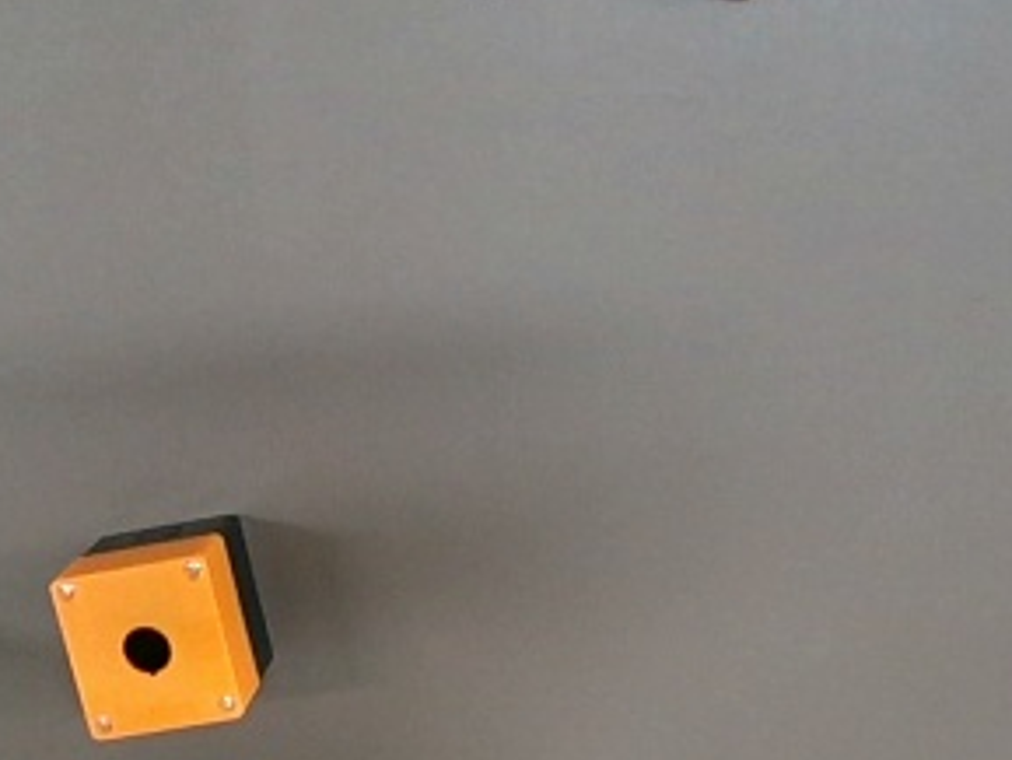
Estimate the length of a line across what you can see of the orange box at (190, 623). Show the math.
True size ~ 8.6 cm
Endpoints: (68, 653), (259, 607)
Size in pixels = sqrt((259 - 68)**2 + (653 - 607)**2) = 196 px
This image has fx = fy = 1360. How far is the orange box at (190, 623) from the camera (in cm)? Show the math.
Distance from the camera = focal length * true size / size in pixels = 1360 * 8.6 / 196 = 59.7 cm
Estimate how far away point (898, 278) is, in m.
0.614
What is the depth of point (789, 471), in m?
0.635
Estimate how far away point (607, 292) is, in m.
0.620
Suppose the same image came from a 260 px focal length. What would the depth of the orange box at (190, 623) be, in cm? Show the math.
Distance from the camera = focal length * true size / size in pixels = 260 * 8.6 / 196 = 11.4 cm
